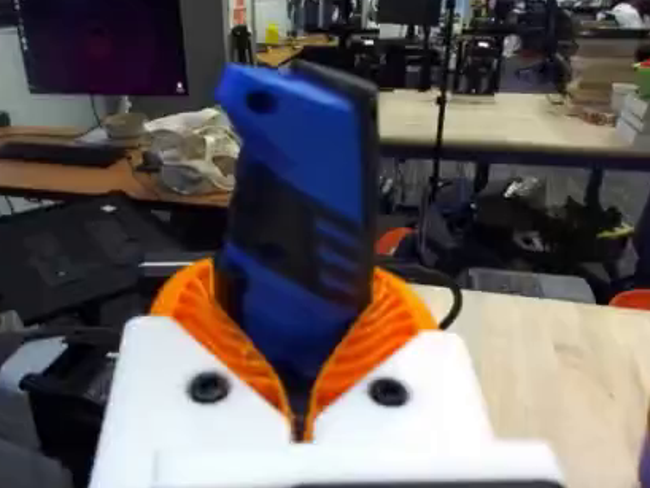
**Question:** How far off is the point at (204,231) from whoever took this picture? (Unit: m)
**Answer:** 1.45

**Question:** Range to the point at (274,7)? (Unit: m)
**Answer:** 5.35

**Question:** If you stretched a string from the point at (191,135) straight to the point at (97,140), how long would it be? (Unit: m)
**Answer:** 0.62

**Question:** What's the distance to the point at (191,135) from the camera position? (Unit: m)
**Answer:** 1.39

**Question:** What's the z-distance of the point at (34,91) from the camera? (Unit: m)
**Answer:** 1.90

